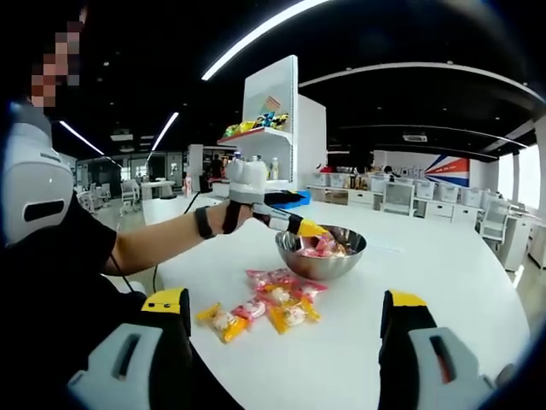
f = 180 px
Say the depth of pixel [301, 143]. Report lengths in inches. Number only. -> 123.0
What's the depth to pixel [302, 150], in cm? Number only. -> 316.0
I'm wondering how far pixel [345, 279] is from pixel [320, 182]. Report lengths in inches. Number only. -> 109.1
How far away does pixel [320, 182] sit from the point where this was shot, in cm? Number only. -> 302.2
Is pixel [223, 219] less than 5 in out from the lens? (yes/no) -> No.
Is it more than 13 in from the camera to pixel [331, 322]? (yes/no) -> No.
